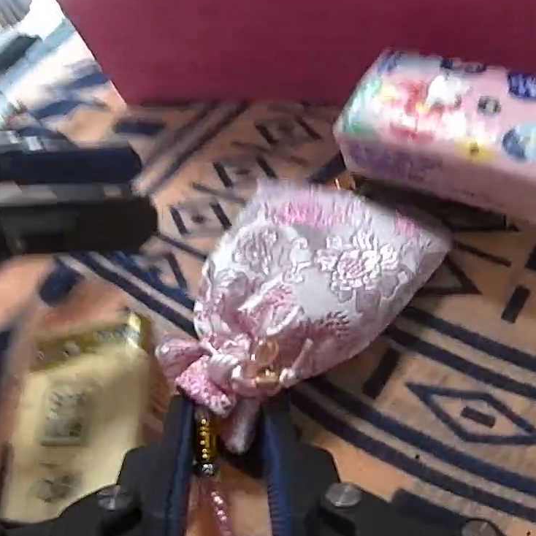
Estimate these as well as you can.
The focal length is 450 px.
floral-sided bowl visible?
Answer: No
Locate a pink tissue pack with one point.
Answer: x=453, y=133
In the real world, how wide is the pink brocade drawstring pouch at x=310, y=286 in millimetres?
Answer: 55
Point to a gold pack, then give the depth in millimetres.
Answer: x=77, y=403, 139 mm
